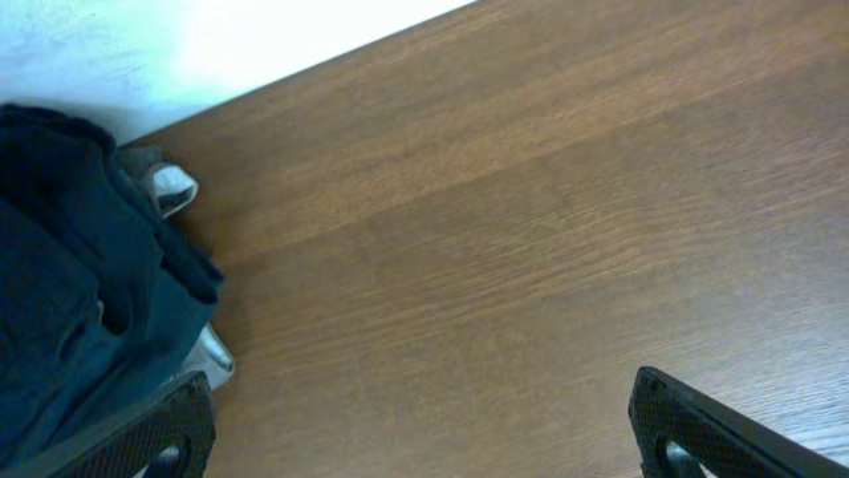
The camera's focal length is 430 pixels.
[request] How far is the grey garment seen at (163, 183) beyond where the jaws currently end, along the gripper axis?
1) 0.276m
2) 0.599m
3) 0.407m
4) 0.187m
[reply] 1
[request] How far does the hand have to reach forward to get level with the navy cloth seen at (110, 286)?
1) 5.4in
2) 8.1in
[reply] 2
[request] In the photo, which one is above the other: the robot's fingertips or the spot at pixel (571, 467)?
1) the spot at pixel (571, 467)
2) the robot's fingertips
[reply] 2
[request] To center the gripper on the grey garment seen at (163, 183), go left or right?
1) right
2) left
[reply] 2
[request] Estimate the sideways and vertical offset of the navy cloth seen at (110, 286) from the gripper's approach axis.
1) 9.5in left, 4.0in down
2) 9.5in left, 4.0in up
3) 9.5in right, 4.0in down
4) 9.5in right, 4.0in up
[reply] 1
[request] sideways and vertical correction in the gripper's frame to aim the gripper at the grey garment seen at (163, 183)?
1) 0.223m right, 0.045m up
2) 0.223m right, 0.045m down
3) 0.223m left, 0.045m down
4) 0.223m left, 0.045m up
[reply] 3
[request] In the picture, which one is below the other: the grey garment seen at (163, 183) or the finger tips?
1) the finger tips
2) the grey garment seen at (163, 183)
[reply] 1
